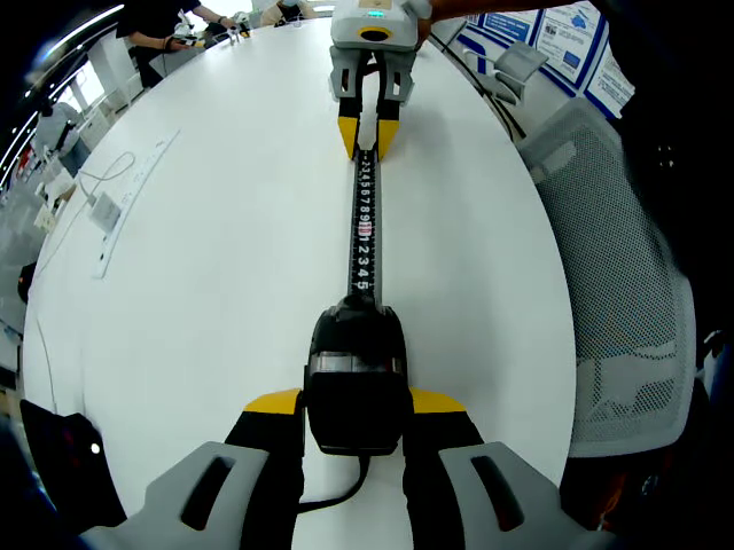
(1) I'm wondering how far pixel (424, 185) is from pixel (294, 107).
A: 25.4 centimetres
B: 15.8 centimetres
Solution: A
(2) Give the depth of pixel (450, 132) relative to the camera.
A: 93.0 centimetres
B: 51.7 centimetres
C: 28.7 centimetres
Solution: C
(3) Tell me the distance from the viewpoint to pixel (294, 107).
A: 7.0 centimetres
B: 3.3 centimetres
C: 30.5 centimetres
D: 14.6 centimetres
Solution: C
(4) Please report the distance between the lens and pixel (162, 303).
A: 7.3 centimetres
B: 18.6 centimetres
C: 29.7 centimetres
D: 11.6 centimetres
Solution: B
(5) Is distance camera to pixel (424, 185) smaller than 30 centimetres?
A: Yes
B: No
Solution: A
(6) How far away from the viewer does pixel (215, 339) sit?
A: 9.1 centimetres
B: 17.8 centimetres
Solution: B
